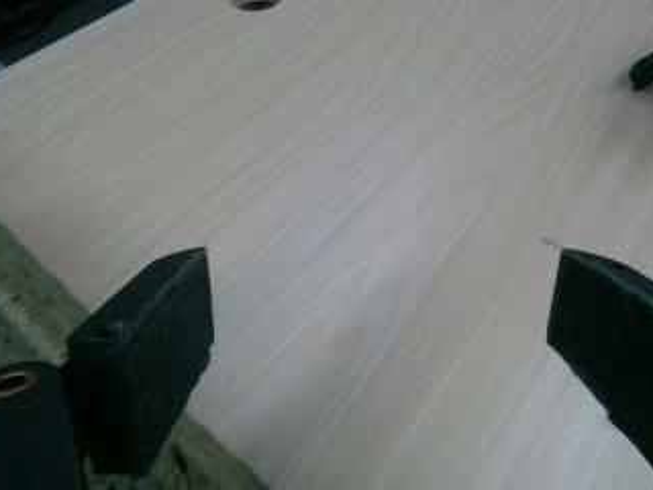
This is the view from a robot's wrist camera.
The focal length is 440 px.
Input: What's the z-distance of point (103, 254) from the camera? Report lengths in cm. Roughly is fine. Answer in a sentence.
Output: Point (103, 254) appears at a camera distance of 27 cm.
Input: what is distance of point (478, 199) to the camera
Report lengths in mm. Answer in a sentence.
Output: From the lens, point (478, 199) is about 289 mm away.
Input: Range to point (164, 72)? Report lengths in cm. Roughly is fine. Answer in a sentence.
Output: The camera sees point (164, 72) at a depth of 36 cm.
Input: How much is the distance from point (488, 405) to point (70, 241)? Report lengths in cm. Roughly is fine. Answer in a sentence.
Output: The 3D distance between point (488, 405) and point (70, 241) comes to 26 cm.
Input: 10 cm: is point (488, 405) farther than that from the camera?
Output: yes
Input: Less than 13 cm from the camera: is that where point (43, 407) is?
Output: yes
